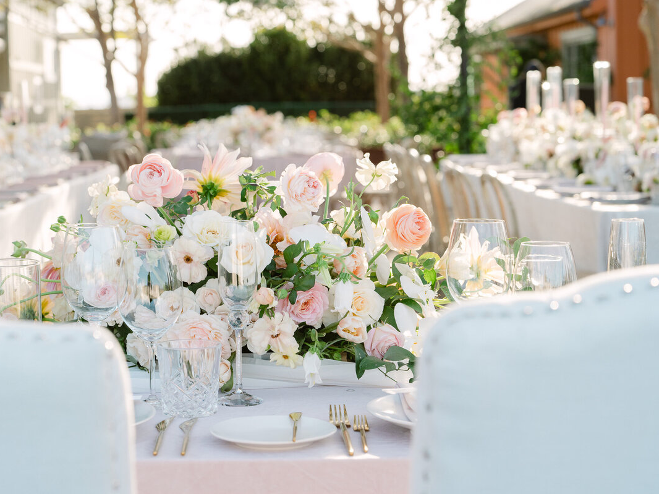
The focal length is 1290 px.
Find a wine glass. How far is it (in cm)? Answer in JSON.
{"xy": [237, 292], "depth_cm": 178.4}
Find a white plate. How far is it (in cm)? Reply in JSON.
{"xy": [272, 431], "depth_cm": 167.9}
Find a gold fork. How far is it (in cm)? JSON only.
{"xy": [341, 427], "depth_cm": 169.7}
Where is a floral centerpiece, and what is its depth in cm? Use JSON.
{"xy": [298, 260], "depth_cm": 191.3}
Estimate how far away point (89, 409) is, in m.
1.30
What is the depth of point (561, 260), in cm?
179.3
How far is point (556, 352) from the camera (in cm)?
128.3
